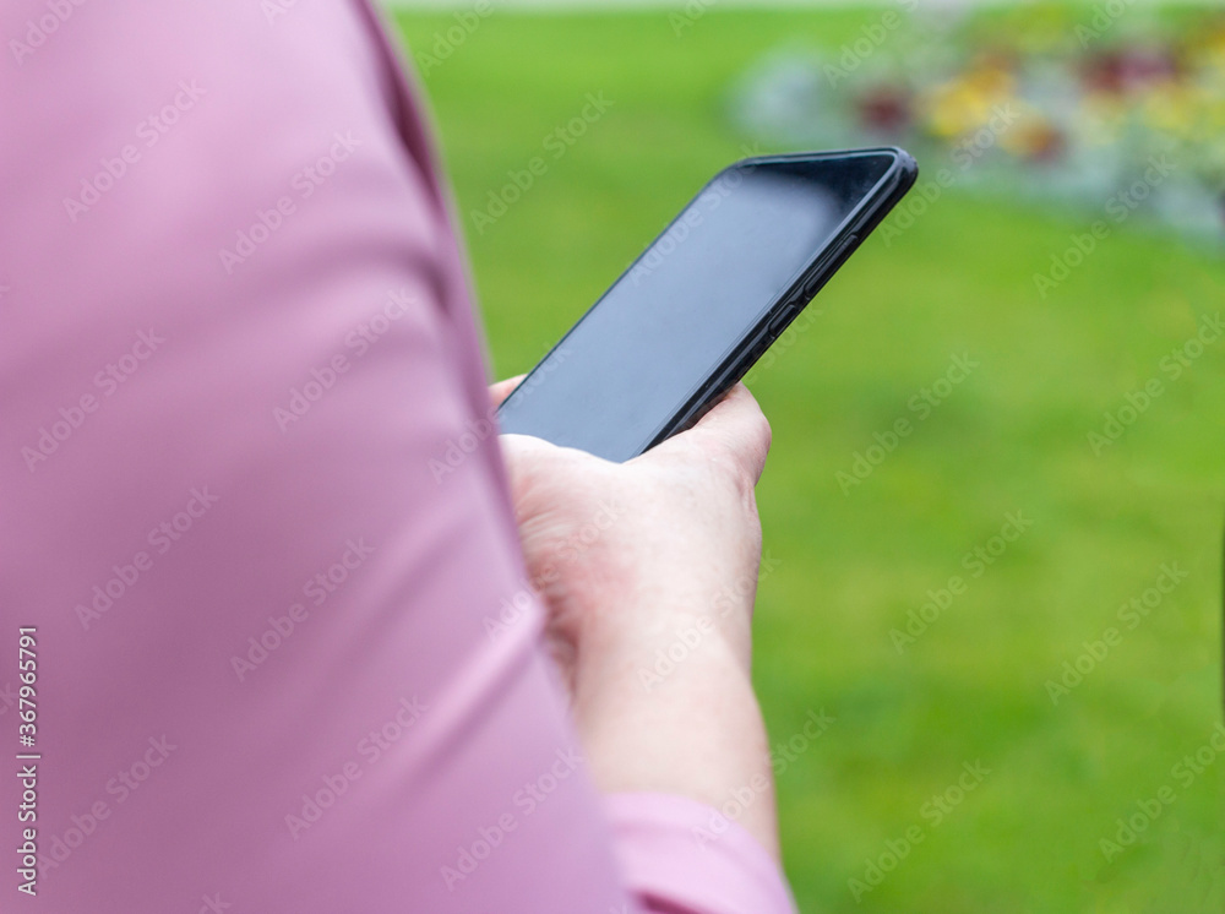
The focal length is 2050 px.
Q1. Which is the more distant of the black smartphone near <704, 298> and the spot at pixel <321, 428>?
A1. The black smartphone near <704, 298> is the more distant one.

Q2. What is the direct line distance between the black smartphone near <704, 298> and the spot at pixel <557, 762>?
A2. About 24.0cm.

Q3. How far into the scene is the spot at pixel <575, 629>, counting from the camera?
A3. 41.6cm from the camera.

